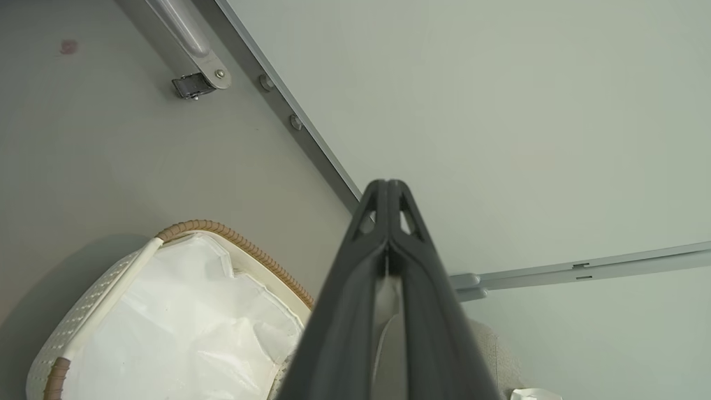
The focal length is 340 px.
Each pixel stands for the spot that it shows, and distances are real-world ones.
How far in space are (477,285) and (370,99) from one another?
57.2cm

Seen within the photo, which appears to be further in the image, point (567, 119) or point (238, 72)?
point (238, 72)

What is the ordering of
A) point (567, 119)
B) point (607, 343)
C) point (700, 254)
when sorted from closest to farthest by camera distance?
point (567, 119) → point (700, 254) → point (607, 343)

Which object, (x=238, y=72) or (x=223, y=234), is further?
(x=238, y=72)

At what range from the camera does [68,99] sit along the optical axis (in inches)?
16.84

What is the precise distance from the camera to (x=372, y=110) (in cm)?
63.8

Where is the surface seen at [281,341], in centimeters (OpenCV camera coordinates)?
(-10.4, 20.2, 51.4)

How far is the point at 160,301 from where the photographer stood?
0.418 meters

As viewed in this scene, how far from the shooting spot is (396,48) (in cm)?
54.6

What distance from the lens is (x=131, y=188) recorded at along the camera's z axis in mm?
472

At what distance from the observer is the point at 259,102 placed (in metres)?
0.705

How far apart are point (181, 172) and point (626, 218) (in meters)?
0.827

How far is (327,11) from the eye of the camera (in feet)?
1.753

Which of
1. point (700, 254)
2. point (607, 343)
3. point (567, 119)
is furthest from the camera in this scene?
point (607, 343)

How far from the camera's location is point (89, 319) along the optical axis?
274 millimetres

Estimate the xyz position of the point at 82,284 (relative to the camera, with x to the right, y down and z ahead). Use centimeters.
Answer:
(-31.2, 9.6, 40.6)

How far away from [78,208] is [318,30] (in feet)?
1.396

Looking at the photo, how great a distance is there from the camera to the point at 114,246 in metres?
0.442

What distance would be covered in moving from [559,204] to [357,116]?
44.6 cm

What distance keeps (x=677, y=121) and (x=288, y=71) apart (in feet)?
2.198

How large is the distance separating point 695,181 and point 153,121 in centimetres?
92.0

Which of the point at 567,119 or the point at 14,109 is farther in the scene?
the point at 567,119

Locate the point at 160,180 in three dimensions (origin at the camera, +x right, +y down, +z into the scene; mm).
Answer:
(-281, -30, 506)
